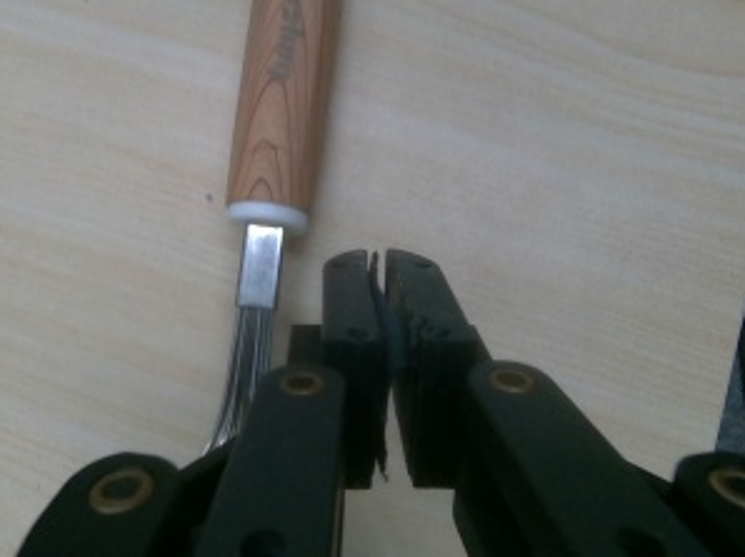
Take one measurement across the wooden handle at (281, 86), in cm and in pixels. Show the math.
Real span ~ 2.3 cm
Edge pixels: (241, 81), (325, 93)
Span in pixels = sqrt((325 - 241)**2 + (93 - 81)**2) = 85 px
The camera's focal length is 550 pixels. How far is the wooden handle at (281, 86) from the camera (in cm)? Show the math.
Depth = focal length * real span / span in pixels = 550 * 2.3 / 85 = 14.9 cm
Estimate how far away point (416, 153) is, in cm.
15.6
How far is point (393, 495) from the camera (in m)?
0.15
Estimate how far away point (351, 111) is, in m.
0.16
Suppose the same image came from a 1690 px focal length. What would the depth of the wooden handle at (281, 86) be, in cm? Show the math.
Depth = focal length * real span / span in pixels = 1690 * 2.3 / 85 = 45.7 cm
